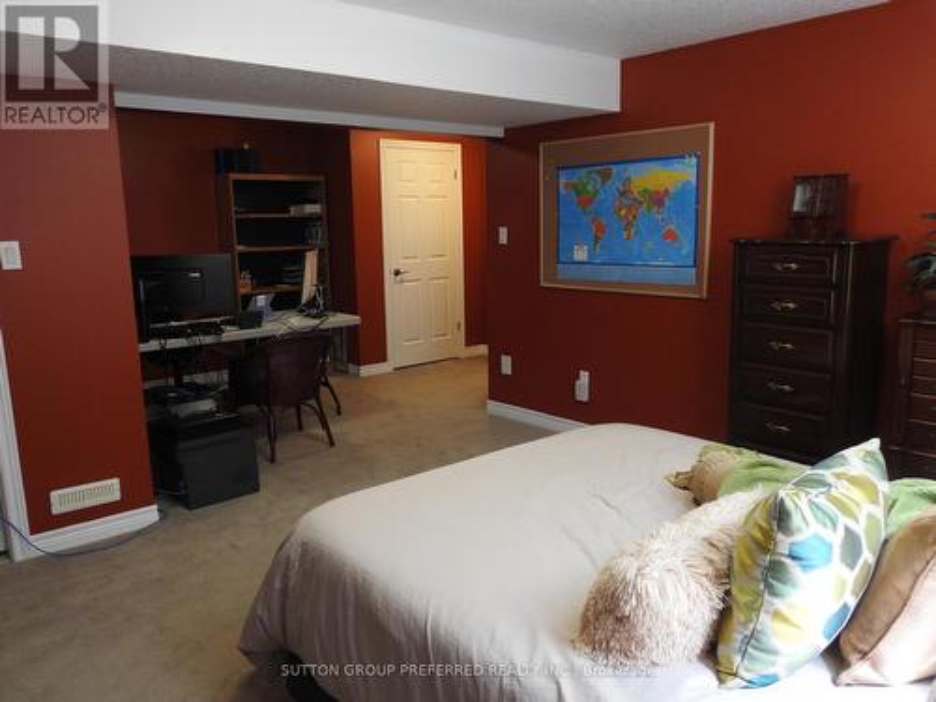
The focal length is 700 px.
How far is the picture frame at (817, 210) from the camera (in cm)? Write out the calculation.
Edges: (817, 173), (817, 240)
Actual size ≈ 28.8 cm
Apparent size = 240 - 173 = 67 px
Distance from the camera = focal length · actual size / apparent size = 700 · 28.8 / 67 = 300.9 cm
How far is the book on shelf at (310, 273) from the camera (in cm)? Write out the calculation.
Edges: (312, 249), (307, 301)
Actual size ≈ 37.4 cm
Apparent size = √((312 - 307)² + (301 - 249)²) = 52 px
Distance from the camera = focal length · actual size / apparent size = 700 · 37.4 / 52 = 503.5 cm
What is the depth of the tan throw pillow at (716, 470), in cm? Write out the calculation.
Edges: (739, 448), (694, 503)
Actual size ≈ 19.3 cm
Apparent size = √((739 - 694)² + (503 - 448)²) = 71 px
Distance from the camera = focal length · actual size / apparent size = 700 · 19.3 / 71 = 190.3 cm
